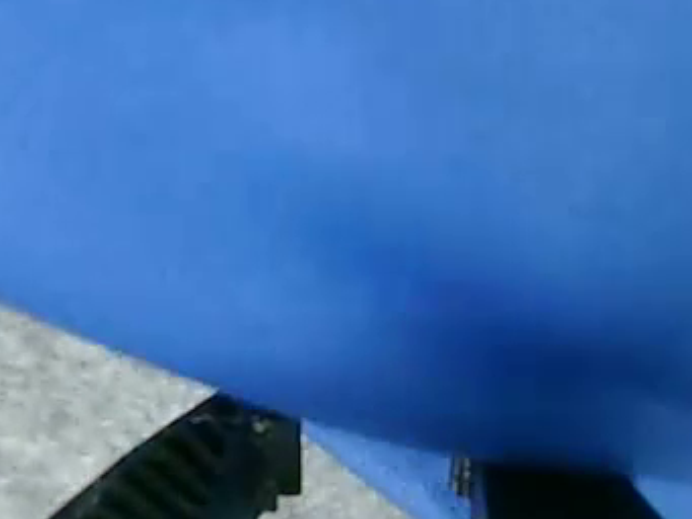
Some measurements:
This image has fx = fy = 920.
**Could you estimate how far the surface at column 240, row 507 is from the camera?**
4.4in

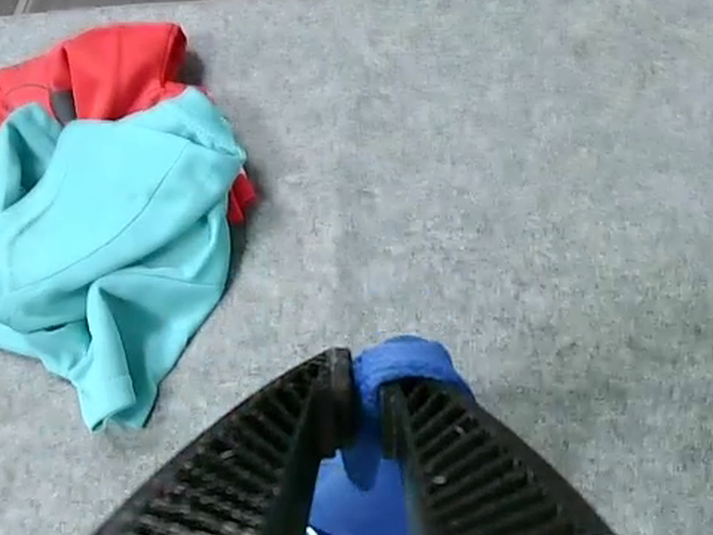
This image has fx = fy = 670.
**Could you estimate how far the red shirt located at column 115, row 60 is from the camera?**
17.4in

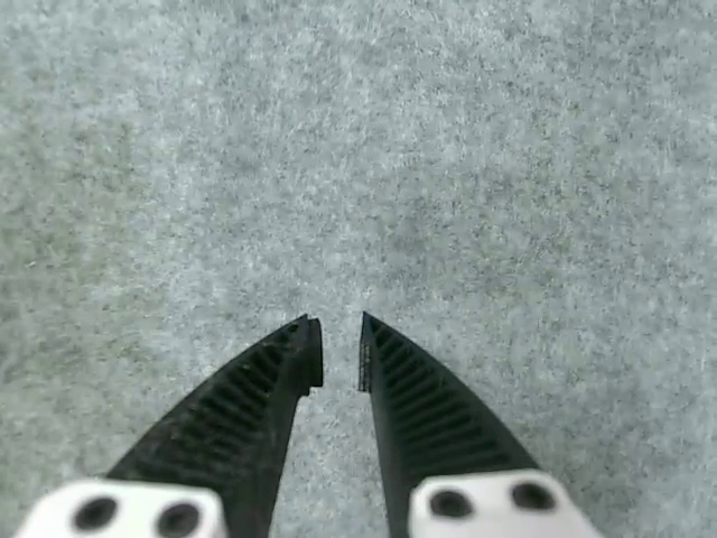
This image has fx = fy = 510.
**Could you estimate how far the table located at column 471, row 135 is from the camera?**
6.8in

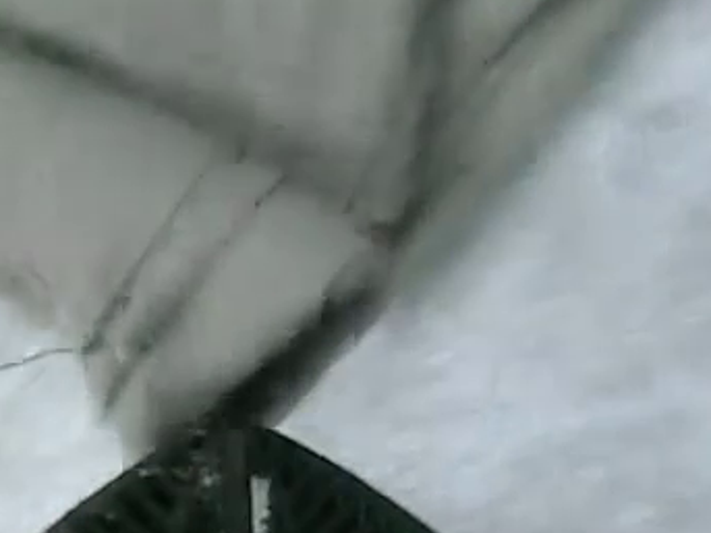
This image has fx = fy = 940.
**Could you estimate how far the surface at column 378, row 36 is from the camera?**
6.1in

